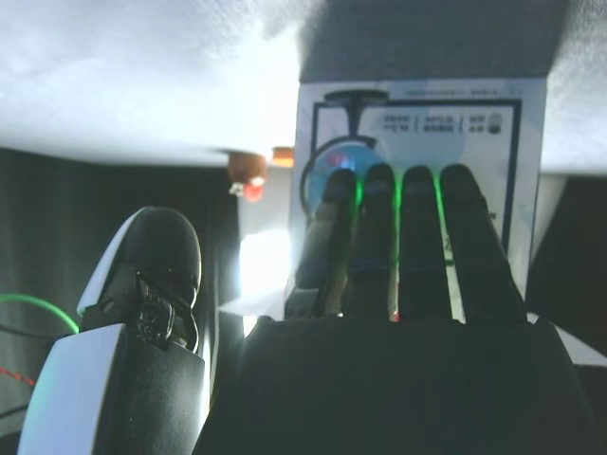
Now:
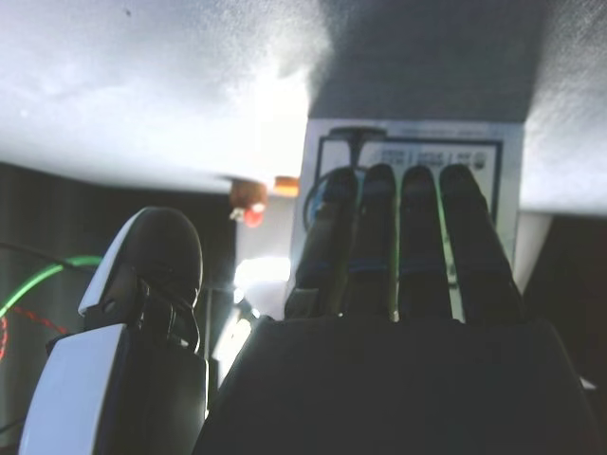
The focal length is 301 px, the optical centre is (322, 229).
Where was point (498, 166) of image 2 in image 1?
[516, 129]
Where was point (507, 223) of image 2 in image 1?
[525, 193]
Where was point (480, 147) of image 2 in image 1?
[495, 108]
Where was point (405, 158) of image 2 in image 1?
[410, 124]
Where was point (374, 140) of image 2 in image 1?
[374, 105]
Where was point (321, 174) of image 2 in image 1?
[318, 146]
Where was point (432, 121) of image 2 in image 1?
[441, 81]
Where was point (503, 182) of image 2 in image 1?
[520, 148]
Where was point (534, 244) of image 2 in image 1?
[546, 207]
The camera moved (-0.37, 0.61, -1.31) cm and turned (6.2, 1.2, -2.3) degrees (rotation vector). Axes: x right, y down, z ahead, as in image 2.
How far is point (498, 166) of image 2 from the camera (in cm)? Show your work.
Same point in image 1: (516, 129)
Lens distortion: small
Without the rotation = (516, 129) rotated by (-6.2, -1.2, 2.3) degrees = (505, 172)
Parallax in x = 505 - 498 = 7 px, too small to triangulate
Depth by eye ~ 18.2 cm
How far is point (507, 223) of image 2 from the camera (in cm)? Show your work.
Same point in image 1: (525, 193)
Lens distortion: small
Without the rotation = (525, 193) rotated by (-6.2, -1.2, 2.3) degrees = (515, 234)
Parallax in y = 234 - 223 = 11 px
Pixels from centre = 234 - 229 = 5 px
Depth = (focal length * move down - pixels from centre * move ahead) / parallax = (301 * 0.61 - 5 * (-1.31)) / 11 = (183.61 - (-6.55)) / 11 = 190.16 / 11 = 17.3 cm
